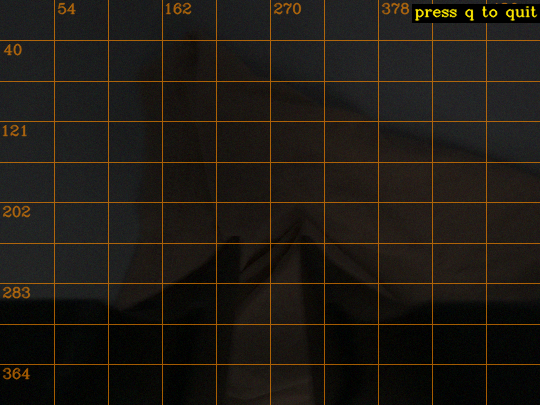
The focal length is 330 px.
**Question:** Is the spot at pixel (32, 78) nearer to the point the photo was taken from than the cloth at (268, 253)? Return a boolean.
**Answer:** True

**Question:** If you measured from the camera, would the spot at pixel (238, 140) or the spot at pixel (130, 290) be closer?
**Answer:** The spot at pixel (238, 140)

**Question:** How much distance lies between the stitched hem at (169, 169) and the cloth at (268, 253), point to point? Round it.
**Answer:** 0.07 metres

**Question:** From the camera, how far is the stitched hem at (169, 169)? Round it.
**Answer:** 0.16 metres

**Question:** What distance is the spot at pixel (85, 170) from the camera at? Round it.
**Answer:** 0.16 metres

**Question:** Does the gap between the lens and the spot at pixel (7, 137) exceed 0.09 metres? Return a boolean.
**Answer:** True

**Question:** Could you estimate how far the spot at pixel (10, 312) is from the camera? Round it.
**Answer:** 0.03 metres

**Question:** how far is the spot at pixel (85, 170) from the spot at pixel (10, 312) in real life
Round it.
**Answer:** 0.14 metres

